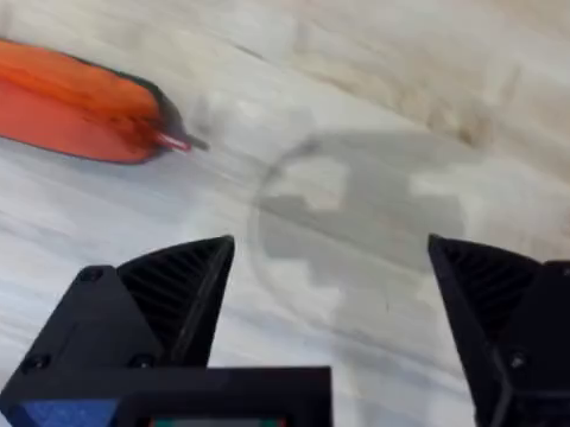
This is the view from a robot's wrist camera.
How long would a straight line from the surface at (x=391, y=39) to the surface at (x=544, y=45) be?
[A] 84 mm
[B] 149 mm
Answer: [B]
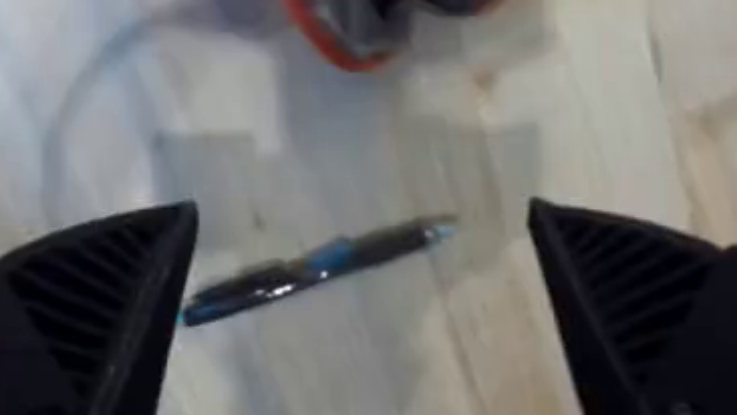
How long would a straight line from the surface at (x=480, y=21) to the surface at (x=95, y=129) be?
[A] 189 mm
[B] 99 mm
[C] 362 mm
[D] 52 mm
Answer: [A]
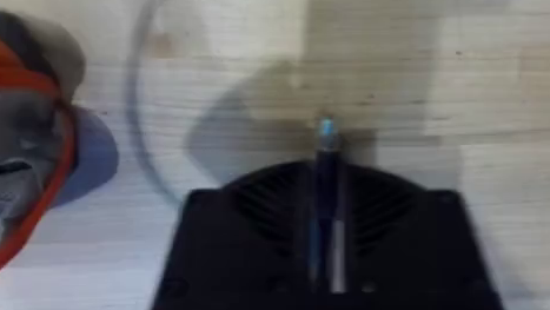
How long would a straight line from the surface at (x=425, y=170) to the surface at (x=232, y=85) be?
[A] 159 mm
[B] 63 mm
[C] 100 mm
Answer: [C]
